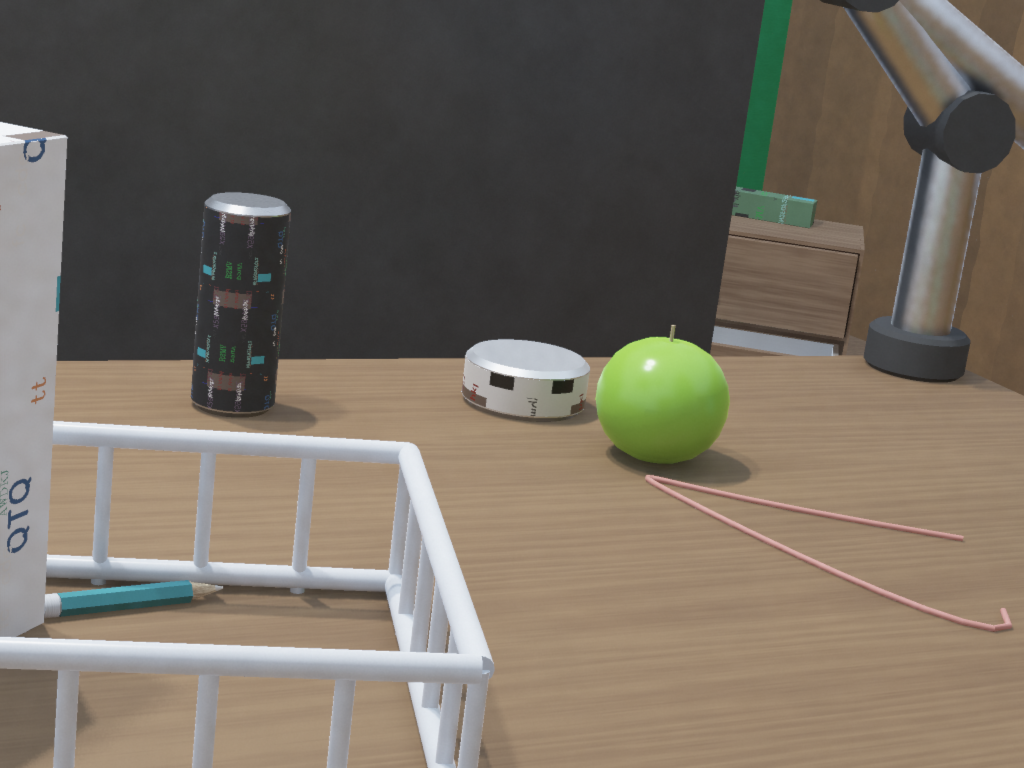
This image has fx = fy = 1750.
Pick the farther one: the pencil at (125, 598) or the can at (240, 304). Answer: the can
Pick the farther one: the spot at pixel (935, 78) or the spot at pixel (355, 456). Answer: the spot at pixel (935, 78)
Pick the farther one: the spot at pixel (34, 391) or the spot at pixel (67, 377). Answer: the spot at pixel (67, 377)
